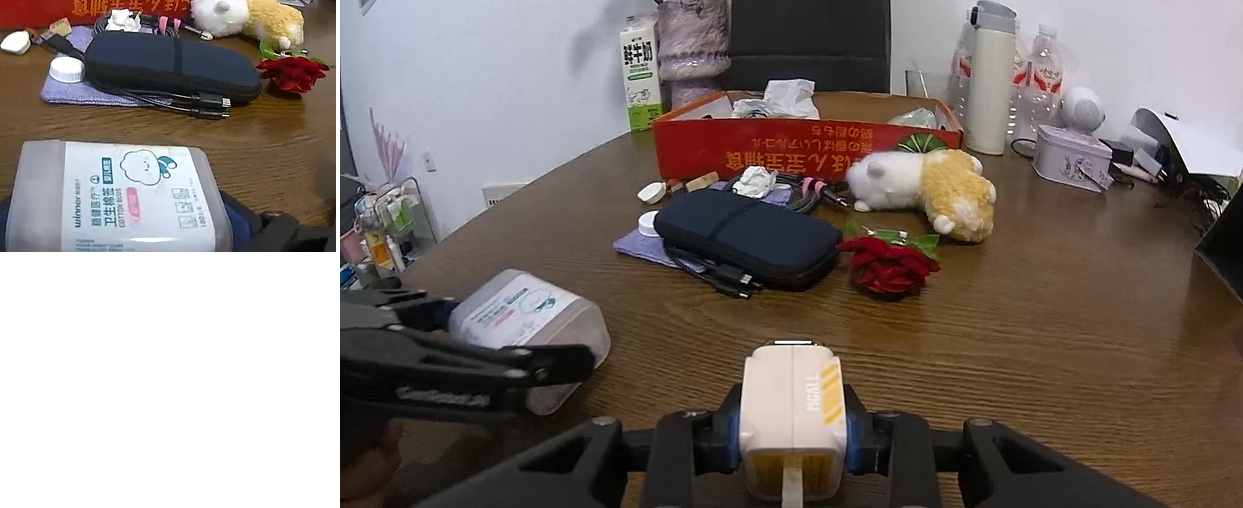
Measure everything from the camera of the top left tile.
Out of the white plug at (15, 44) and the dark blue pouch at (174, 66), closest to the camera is the dark blue pouch.
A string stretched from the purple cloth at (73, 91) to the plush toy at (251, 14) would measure 9.2 inches.
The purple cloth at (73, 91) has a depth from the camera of 10.0 inches.
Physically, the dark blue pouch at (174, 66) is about 5.4 inches in length.
